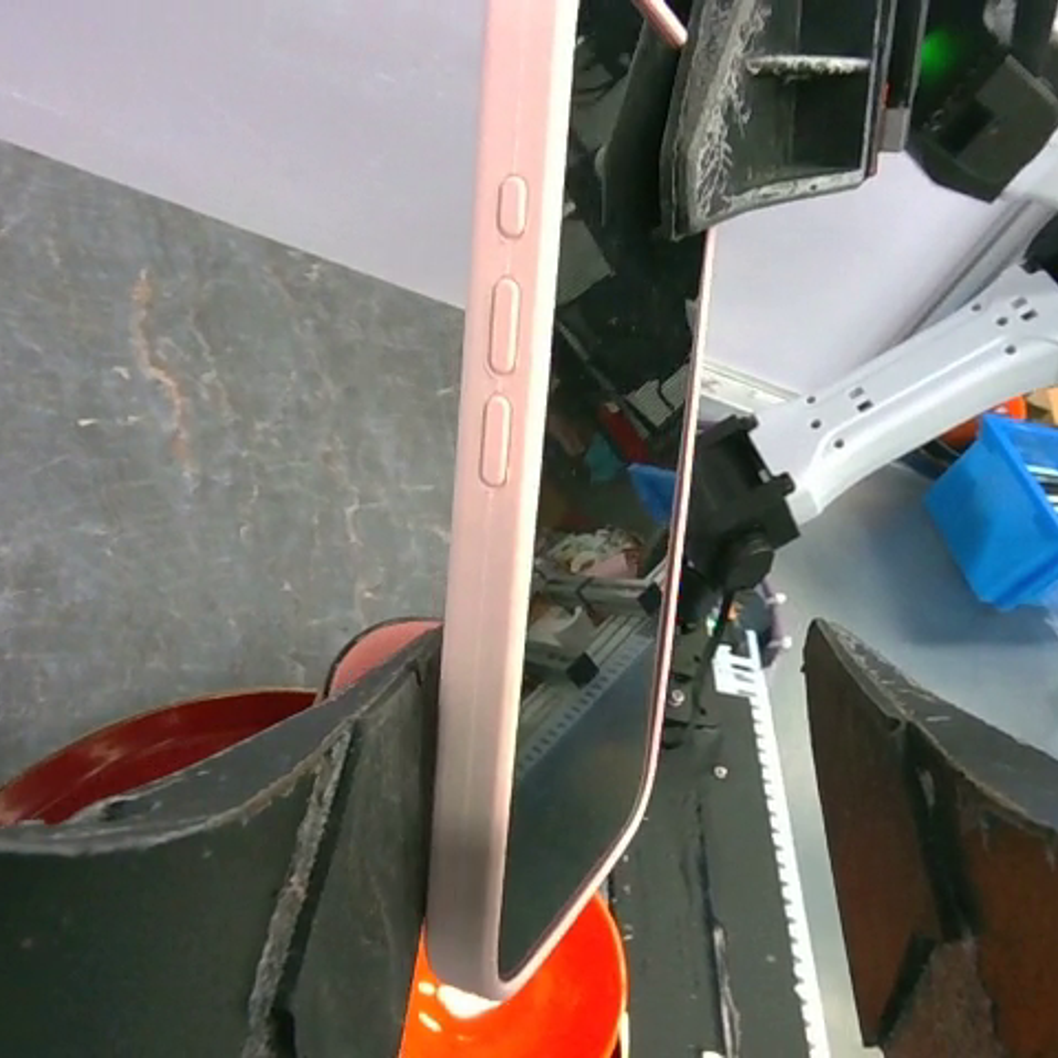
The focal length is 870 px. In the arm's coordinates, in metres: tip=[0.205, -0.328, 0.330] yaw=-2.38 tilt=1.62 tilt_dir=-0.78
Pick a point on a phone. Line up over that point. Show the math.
Phone: at (510, 825)
Where the gripper would land: (323, 1043)
Error right in the picture ≈ -0.018 m, after correcting for the viewing angle (in raw pixels, the point is right of the landing spot)
Error up in the picture ≈ -0.036 m, after correcting for the viewing angle (in raw pixels, the point is above the landing spot)
Picture right, in the arm's axes = (cos(yaw), sin(yaw)) = (cos(-2.38), sin(-2.38)) = (-0.724, -0.690)
Picture up, in the arm's axes = (-sin(yaw), cos(yaw)) = (0.690, -0.724)
Move = error right * picture right + error up * picture up = -0.018 * (-0.724, -0.690) + (-0.036) * (0.690, -0.724) = (-0.012, 0.038) m
Target = tip + move = (0.205, -0.328) + (-0.012, 0.038) = (0.193, -0.290) m
Distance to move = sqrt((-0.012)^2 + 0.038^2) = 0.040 m
Lined up before moving (within 0.02 m)? 0.040 >= 0.02, so no
